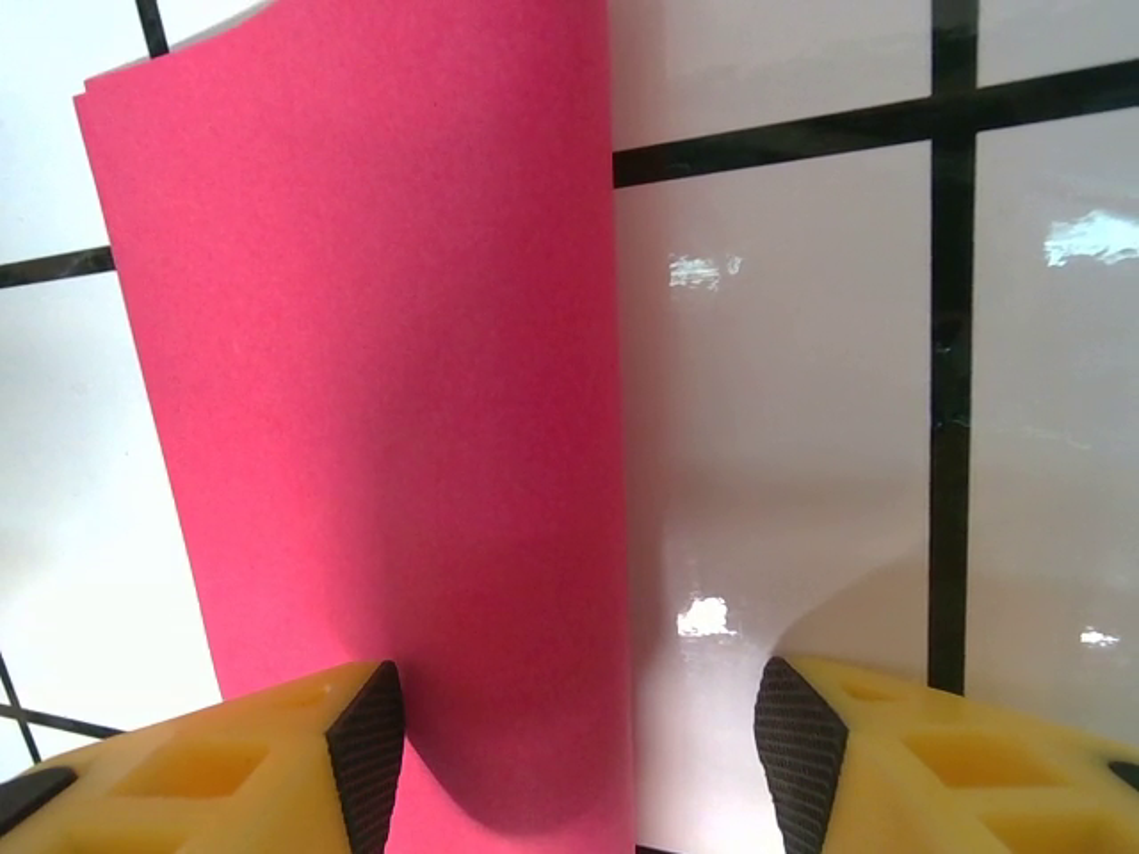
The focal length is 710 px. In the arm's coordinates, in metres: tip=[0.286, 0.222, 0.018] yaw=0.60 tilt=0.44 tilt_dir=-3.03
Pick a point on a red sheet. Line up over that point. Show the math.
Red sheet: at (358, 196)
Where the gripper would land: (584, 693)
Gap right in the image ≈ -0.026 m
Gap up in the image ≈ 0.064 m
Image right, in the arm's axes = (cos(yaw), sin(yaw)) = (cos(0.60), sin(0.60)) = (0.825, 0.565)
Image up, in the arm's axes = (-sin(yaw), cos(yaw)) = (-0.565, 0.825)
Move = gap right × image right + gap up × image up = -0.026 × (0.825, 0.565) + 0.064 × (-0.565, 0.825) = (-0.058, 0.038) m
Goal = tip + move = (0.286, 0.222) + (-0.058, 0.038) = (0.228, 0.260) m
Distance to move = √((-0.058)² + 0.038²) = 0.069 m
Lined up before moving (within 0.02 m)? 0.069 ≥ 0.02, so no
